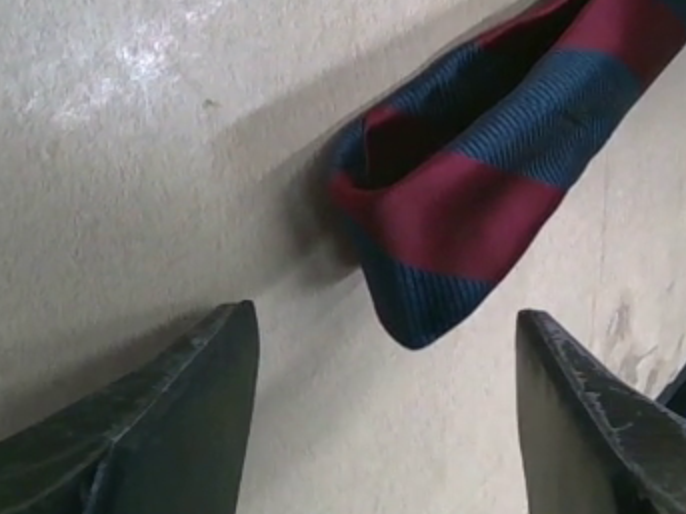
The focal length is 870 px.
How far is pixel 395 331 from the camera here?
159 mm

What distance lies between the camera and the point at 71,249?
13.6cm

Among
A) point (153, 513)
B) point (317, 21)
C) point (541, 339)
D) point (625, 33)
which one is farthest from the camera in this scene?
point (625, 33)

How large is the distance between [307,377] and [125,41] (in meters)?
0.079

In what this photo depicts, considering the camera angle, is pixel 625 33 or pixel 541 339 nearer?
pixel 541 339

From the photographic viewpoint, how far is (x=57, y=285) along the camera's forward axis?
0.137 metres

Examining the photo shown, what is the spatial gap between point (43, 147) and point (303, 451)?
0.088m

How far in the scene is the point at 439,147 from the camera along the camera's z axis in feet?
0.555

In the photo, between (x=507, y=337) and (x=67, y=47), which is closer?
(x=67, y=47)

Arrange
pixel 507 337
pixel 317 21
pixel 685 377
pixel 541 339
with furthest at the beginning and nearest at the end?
pixel 685 377, pixel 507 337, pixel 317 21, pixel 541 339

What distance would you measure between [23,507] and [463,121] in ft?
0.398

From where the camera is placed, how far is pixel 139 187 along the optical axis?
0.140 meters

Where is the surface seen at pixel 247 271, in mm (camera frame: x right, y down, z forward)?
(-17, 2, 160)

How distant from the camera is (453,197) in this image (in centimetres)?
15.2

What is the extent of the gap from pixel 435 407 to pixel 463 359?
0.013 m

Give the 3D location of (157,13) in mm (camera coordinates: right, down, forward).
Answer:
(-28, -37, 132)

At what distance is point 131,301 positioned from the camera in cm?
14.7

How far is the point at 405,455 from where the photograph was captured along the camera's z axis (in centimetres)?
21.1

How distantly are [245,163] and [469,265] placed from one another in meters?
0.044

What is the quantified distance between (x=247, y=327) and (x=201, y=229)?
21 millimetres

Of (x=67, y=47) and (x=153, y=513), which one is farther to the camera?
(x=67, y=47)

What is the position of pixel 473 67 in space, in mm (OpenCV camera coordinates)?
(27, -39, 173)

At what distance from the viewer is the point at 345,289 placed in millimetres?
179
